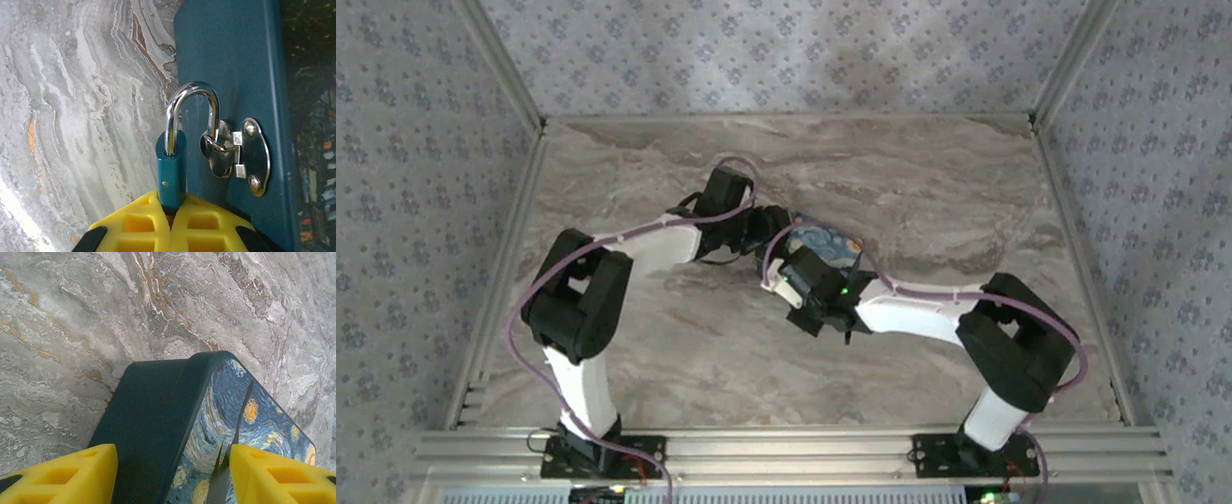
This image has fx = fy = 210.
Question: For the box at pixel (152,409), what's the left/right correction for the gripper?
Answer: left: 0.4in

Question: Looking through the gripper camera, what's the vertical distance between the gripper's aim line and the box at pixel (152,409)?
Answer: up: 0.6in

